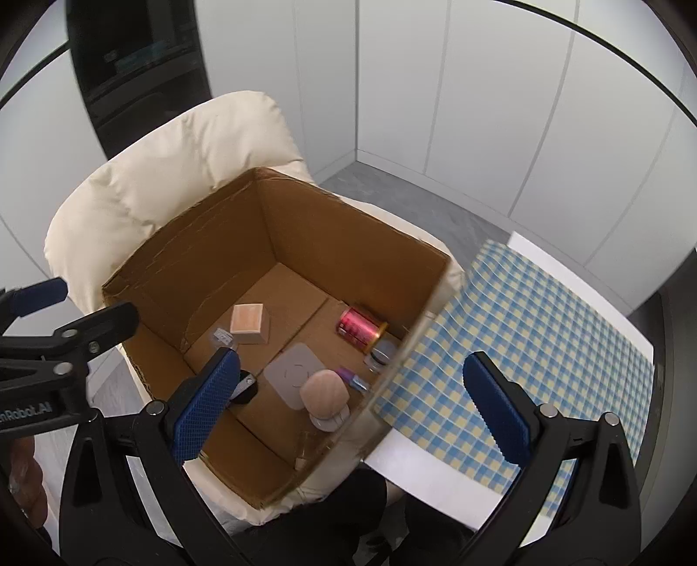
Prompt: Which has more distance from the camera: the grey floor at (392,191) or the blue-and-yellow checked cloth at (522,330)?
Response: the grey floor

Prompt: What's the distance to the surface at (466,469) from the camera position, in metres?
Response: 0.269 metres

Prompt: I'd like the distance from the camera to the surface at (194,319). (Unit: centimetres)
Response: 39.8 centimetres

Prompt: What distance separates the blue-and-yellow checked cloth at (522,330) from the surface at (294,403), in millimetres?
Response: 387 millimetres

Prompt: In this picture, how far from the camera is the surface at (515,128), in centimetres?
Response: 79.5 centimetres

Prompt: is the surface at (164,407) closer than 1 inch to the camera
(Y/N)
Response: N

